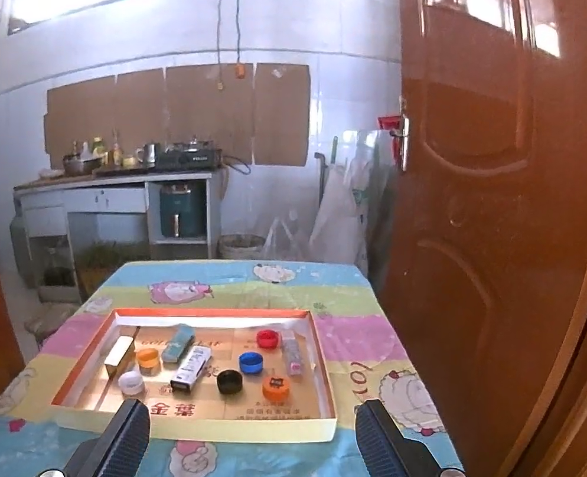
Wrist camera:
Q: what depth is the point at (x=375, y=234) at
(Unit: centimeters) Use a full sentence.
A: The distance between the lens and the point at (x=375, y=234) is 179.3 cm.
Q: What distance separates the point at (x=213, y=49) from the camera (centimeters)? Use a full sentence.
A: In camera coordinates, the point at (x=213, y=49) has a depth of 205.0 cm.
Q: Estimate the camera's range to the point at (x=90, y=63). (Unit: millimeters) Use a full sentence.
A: Relative to the camera, the point at (x=90, y=63) sits at a depth of 1991 mm.
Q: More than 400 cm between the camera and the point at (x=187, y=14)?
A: No.
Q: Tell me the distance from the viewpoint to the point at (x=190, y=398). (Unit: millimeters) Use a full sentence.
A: From the lens, the point at (x=190, y=398) is about 365 mm away.
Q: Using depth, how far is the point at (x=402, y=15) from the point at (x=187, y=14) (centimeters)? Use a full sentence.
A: The straight-line distance between the point at (x=402, y=15) and the point at (x=187, y=14) is 155.3 cm.
